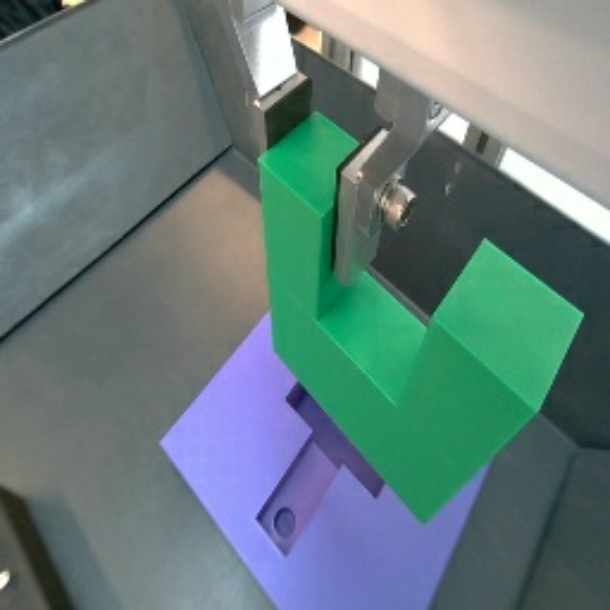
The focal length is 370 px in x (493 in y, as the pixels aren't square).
Give me the depth of the surface at (x=594, y=544). [m] Roughly is fine.
=> 0.32 meters
Could you estimate how far the surface at (x=41, y=413) is from the camera (m)? Roughly is fine.
=> 0.40 meters
The surface at (x=134, y=472) further away than the surface at (x=55, y=94)? (Y/N)
=> N
Tell me which of the surface at (x=363, y=213) and the surface at (x=363, y=303) is more distant from the lens.
=> the surface at (x=363, y=303)
Find the depth of the surface at (x=27, y=163). [m] Roughly is fine.
=> 0.45 meters
